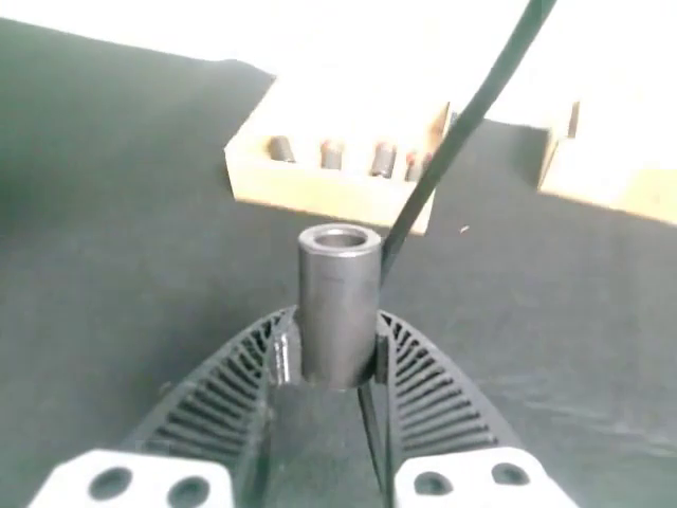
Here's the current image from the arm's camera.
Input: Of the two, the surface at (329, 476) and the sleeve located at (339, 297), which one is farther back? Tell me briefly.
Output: Farther: the surface at (329, 476)
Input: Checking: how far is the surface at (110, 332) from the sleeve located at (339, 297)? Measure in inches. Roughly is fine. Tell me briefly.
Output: About 9 inches, straight-line.
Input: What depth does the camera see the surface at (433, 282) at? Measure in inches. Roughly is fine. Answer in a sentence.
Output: It's roughly 13 inches from the lens.
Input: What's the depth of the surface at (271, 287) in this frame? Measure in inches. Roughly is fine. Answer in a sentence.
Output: I'd estimate 13 inches.
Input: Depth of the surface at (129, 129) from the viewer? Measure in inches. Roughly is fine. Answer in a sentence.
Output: It's about 19 inches away.
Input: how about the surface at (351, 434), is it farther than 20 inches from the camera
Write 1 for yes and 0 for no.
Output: 0
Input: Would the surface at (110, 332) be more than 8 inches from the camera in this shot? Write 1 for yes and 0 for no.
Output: 1
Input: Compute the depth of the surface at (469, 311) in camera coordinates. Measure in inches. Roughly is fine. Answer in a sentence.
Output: It's 13 inches away.
